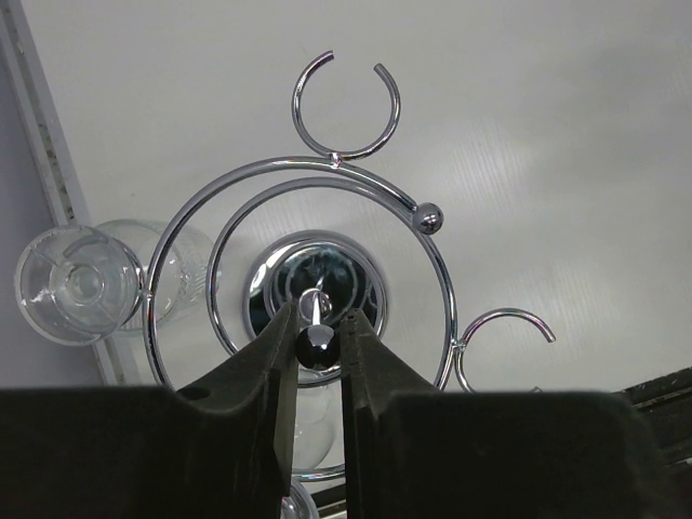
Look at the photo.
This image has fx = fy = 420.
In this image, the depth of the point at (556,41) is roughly 44.0 cm.
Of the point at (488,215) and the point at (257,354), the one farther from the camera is the point at (488,215).
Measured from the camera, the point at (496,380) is 43.8 cm away.
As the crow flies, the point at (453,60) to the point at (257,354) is 43.1 cm.
